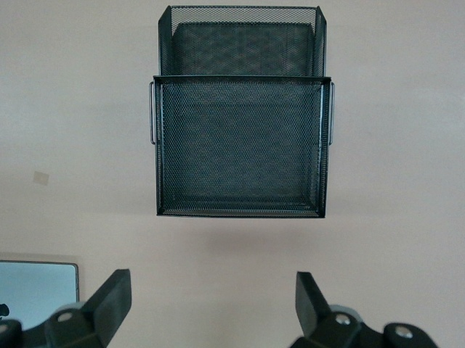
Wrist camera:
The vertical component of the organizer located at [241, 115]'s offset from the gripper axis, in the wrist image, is 13 cm up.
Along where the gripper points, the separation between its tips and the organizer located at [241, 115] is 39 cm.
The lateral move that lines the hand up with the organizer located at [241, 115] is 3 cm right.
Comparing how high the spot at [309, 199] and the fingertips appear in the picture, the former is higher.
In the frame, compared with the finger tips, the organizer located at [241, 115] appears higher.
